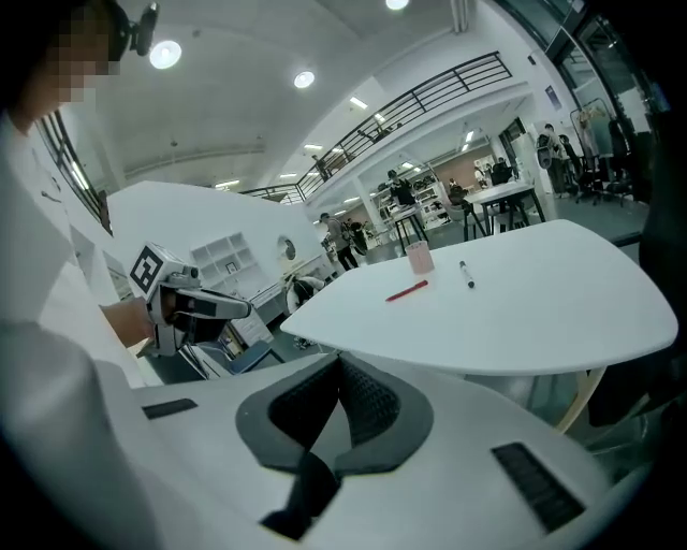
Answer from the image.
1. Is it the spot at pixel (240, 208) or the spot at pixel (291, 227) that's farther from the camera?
spot at pixel (291, 227)
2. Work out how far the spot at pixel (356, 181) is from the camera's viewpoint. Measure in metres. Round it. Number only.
4.6
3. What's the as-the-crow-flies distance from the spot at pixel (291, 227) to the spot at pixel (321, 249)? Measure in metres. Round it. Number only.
1.1
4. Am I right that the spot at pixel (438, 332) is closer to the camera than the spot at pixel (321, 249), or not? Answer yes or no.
Yes
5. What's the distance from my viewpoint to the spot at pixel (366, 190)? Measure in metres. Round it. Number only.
4.7
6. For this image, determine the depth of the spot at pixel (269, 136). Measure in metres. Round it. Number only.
4.7
